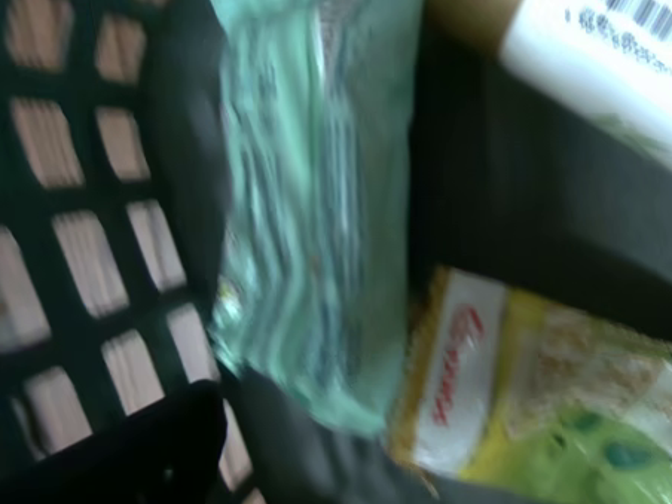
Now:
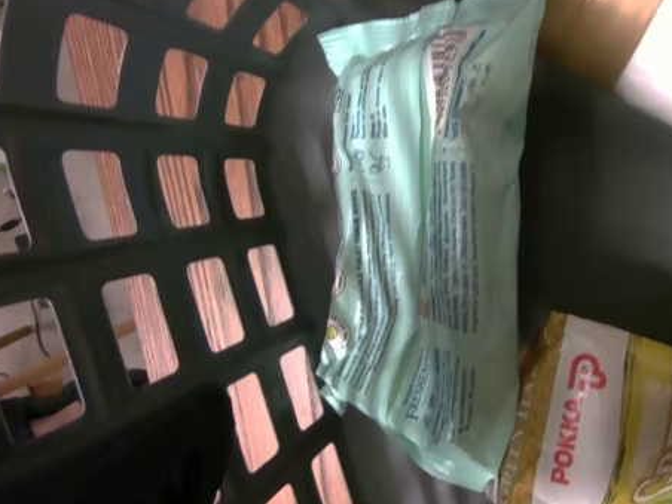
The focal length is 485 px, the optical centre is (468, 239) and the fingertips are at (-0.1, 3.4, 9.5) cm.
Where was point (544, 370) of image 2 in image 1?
[429, 323]
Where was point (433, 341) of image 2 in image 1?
[323, 298]
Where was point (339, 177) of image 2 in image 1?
[229, 137]
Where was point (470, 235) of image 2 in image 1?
[355, 195]
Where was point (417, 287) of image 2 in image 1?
[307, 246]
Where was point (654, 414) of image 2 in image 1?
[525, 358]
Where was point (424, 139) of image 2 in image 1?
[313, 100]
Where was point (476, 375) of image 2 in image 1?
[363, 329]
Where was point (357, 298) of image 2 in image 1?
[250, 259]
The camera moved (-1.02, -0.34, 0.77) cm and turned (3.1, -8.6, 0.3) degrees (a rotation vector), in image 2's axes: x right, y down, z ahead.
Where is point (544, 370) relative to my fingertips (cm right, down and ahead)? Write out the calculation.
Same point in image 1: (429, 323)
Lens distortion: small
Corrected for the turn = (429, 323) rotated by (-3.1, 8.6, -0.3) degrees = (502, 350)
Disparity in x = 502 - 544 = -42 px
Pixels from centre = 502 - 468 = 34 px
Depth = (focal length * move right - pixels from centre * move ahead) / disparity = (485 * (-1.02) - 34 * 0.77) / (-42) = (-494.7 - 26.18) / (-42) = -520.88 / (-42) = 12.4 cm
Right of the camera = (x - centre x) * depth / focal length = (544 - 468) * 12.4 / 485 = 1.9 cm
Down from the camera = (y - centre y) * depth / focal length = (370 - 239) * 12.4 / 485 = 3.3 cm
Offset = (right, down, depth) - fingertips = (1.9, 3.3, 12.4) - (-0.1, 3.4, 9.5) = (2.0, -0.1, 2.9) cm
If I closed now, would that point be between the fingertips? no
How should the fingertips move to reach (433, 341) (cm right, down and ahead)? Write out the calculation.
Same point in image 1: (323, 298)
Lens distortion: small
Corrected for the turn = (323, 298) rotated by (-3.1, 8.6, -0.3) degrees = (399, 323)
Disparity in x = 399 - 433 = -34 px
Pixels from centre = 399 - 468 = -69 px
Depth = (focal length * move right - pixels from centre * move ahead) / disparity = (485 * (-1.02) - (-69) * 0.77) / (-34) = (-494.7 - (-53.13)) / (-34) = -441.57 / (-34) = 13.0 cm
Right of the camera = (x - centre x) * depth / focal length = (433 - 468) * 13.0 / 485 = -0.9 cm
Down from the camera = (y - centre y) * depth / focal length = (341 - 239) * 13.0 / 485 = 2.7 cm
Offset = (right, down, depth) - fingertips = (-0.9, 2.7, 13.0) - (-0.1, 3.4, 9.5) = (-0.8, -0.7, 3.5) cm
If I closed now, would that point be between the fingertips? no
